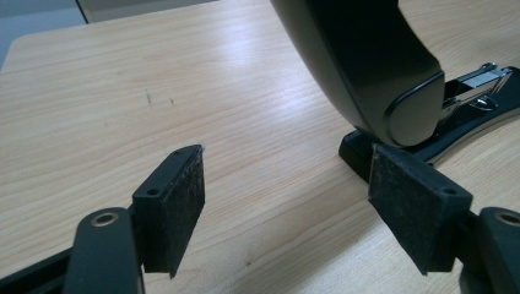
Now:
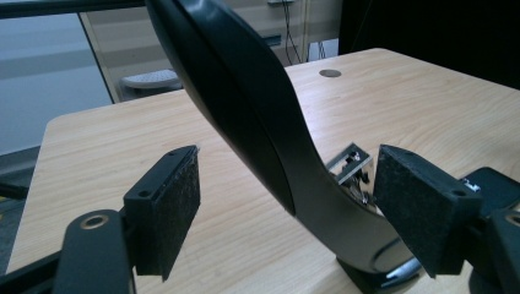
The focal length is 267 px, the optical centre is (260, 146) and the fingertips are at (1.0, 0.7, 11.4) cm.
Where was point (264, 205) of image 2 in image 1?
[259, 106]
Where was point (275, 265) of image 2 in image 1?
[267, 160]
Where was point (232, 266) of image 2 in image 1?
[220, 161]
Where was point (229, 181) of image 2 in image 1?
[218, 87]
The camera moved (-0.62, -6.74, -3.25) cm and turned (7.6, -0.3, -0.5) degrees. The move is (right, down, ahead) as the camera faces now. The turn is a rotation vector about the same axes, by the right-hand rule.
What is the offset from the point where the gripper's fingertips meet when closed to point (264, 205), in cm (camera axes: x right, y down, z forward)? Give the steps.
Same point in image 1: (259, 106)
Lens distortion: small
With the camera's turn undone = (259, 106) rotated by (-7.6, 0.3, 0.5) degrees = (261, 142)
Shift in y = 142 - 205 = -63 px
Pixels from centre = 142 - 146 = -4 px
Depth = (focal length · move down - pixels from centre · move ahead) / shift = (267 · (-6.74) - (-4) · (-3.25)) / (-63) = (-1799.58 - 13) / (-63) = -1812.58 / (-63) = 28.8 cm
Right of the camera = (x - centre x) · depth / focal length = (264 - 260) · 28.8 / 267 = 0.4 cm
Down from the camera = (y - centre y) · depth / focal length = (205 - 146) · 28.8 / 267 = 6.4 cm
From the fingertips = (right, down, depth) - fingertips = (0.4, 6.4, 28.8) - (1.0, 0.7, 11.4) = (-0.6, 5.7, 17.4) cm
Would the fingertips close on that exact spot? no
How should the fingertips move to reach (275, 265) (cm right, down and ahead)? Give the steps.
Same point in image 1: (267, 160)
Lens distortion: small
With the camera's turn undone = (267, 160) rotated by (-7.6, 0.3, 0.5) degrees = (268, 196)
Shift in y = 196 - 265 = -69 px
Pixels from centre = 196 - 146 = 50 px
Depth = (focal length · move down - pixels from centre · move ahead) / shift = (267 · (-6.74) - 50 · (-3.25)) / (-69) = (-1799.58 - (-162.5)) / (-69) = -1637.08 / (-69) = 23.7 cm
Right of the camera = (x - centre x) · depth / focal length = (275 - 260) · 23.7 / 267 = 1.3 cm
Down from the camera = (y - centre y) · depth / focal length = (265 - 146) · 23.7 / 267 = 10.6 cm
From the fingertips = (right, down, depth) - fingertips = (1.3, 10.6, 23.7) - (1.0, 0.7, 11.4) = (0.3, 9.9, 12.3) cm
Would the fingertips close on that exact spot? no
